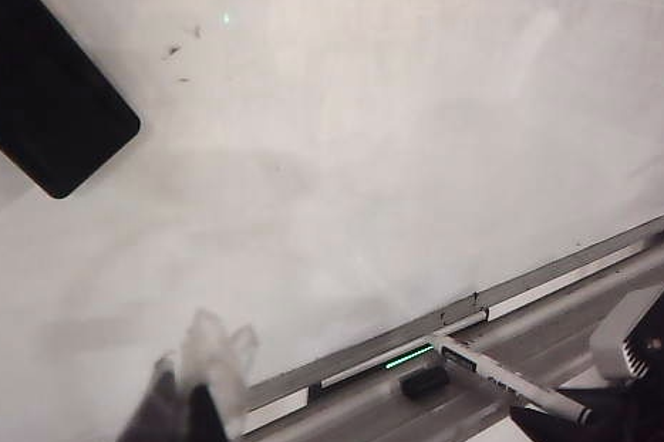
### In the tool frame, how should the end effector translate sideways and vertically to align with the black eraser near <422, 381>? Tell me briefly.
Go 13.7cm right and 30.1cm down.

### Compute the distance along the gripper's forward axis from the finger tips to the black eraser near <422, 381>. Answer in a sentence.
The forward distance from the fingertips along the tool axis to the black eraser near <422, 381> is 25.7cm.

